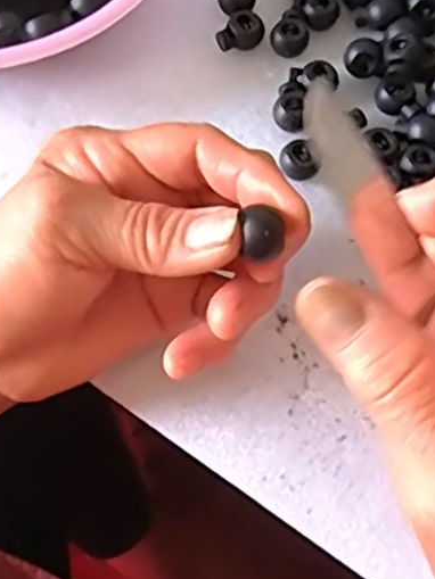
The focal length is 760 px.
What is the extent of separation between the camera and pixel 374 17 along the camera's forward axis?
1.145 feet

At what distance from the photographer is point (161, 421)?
29.0 cm

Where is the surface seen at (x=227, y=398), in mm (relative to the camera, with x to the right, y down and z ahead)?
(4, 41, 292)

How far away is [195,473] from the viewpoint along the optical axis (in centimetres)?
93.3

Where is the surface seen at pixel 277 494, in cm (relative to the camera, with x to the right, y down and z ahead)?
(2.2, 7.4, 28.1)

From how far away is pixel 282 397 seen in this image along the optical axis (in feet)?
0.961

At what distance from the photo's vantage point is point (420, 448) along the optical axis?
185mm

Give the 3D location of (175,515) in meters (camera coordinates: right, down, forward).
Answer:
(-0.050, 0.270, 0.921)

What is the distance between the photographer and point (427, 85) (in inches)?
13.19

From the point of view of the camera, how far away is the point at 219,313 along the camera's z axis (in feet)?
0.808

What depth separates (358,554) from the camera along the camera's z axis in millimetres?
275

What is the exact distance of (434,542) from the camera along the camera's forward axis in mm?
184
